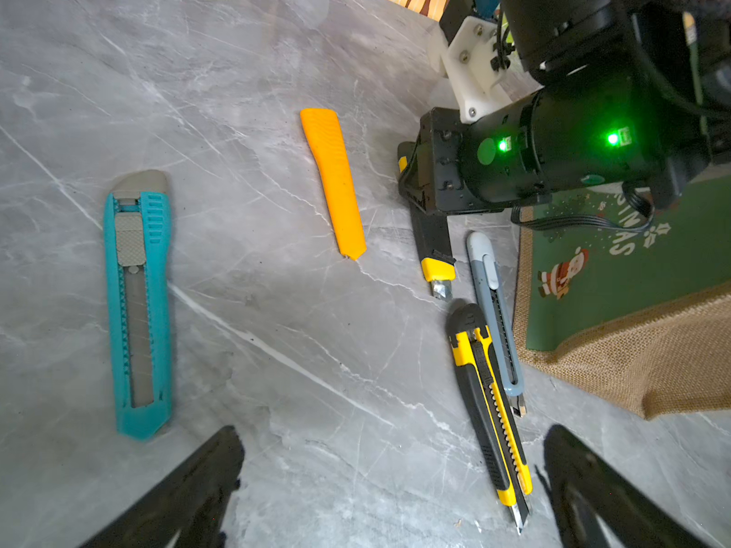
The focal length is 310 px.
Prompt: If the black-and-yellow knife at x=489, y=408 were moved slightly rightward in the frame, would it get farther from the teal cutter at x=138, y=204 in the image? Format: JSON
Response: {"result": "yes"}

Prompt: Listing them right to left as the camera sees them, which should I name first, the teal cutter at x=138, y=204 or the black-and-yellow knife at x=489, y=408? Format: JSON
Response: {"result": "the black-and-yellow knife"}

